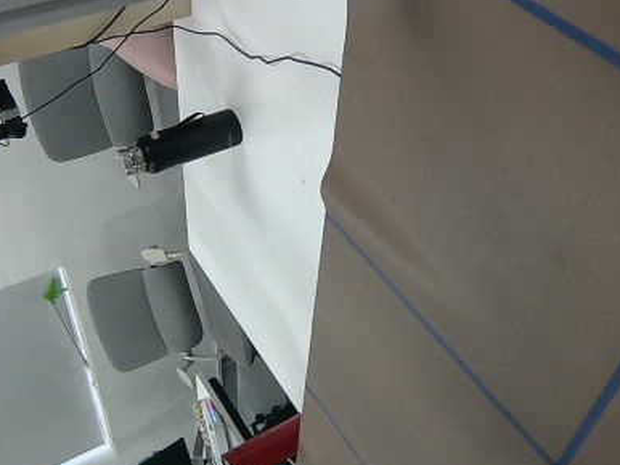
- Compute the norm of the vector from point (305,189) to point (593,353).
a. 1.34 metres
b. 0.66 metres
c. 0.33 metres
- b.
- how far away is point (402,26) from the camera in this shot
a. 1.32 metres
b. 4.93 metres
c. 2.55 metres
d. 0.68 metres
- d.
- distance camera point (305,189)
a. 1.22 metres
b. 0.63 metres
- a.
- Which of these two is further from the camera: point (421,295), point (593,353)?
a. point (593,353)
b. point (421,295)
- b.
